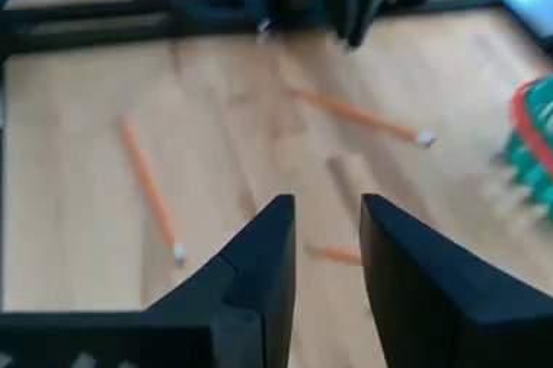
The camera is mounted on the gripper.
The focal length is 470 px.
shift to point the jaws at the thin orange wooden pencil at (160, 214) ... Left: 5.2 inches and down: 6.9 inches.
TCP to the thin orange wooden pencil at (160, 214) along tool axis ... 11.7 inches.
